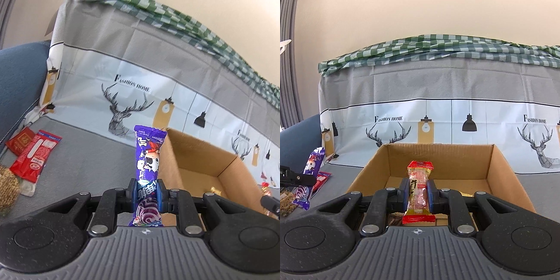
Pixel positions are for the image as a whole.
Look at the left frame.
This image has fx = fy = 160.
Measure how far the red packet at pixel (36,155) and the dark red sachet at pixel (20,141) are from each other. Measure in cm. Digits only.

6.3

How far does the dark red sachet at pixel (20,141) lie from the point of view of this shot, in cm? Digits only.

27.7

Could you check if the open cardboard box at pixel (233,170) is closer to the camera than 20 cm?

No.

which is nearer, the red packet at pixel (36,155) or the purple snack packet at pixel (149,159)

purple snack packet

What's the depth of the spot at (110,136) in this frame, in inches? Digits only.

18.0

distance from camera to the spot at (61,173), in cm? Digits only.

29.0

